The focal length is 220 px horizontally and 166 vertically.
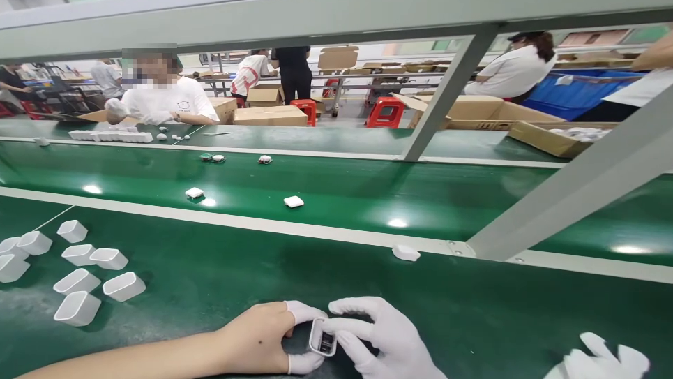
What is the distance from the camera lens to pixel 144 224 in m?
0.377

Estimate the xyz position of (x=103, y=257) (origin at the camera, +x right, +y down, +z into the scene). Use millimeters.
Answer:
(-370, 153, 259)

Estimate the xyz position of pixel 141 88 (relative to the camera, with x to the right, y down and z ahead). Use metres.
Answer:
(-0.927, -0.674, 0.834)

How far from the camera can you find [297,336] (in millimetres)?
287

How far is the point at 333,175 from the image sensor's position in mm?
694

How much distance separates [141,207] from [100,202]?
128 millimetres

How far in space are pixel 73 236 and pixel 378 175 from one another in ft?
2.537

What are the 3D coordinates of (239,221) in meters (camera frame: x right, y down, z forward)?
(-0.200, 0.092, 0.441)

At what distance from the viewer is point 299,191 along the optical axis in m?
0.591

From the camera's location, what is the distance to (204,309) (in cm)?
27.5

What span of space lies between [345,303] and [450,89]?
2.235 ft

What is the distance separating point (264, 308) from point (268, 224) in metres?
0.218

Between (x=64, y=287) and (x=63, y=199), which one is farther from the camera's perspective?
(x=63, y=199)

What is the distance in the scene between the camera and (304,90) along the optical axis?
2.902 metres

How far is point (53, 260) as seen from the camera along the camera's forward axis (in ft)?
0.843

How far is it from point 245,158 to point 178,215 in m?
0.381

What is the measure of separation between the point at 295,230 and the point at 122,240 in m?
0.358

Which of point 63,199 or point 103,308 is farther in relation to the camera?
point 63,199

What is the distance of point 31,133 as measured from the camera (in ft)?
3.008

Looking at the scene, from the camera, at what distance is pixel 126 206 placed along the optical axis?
0.406 m
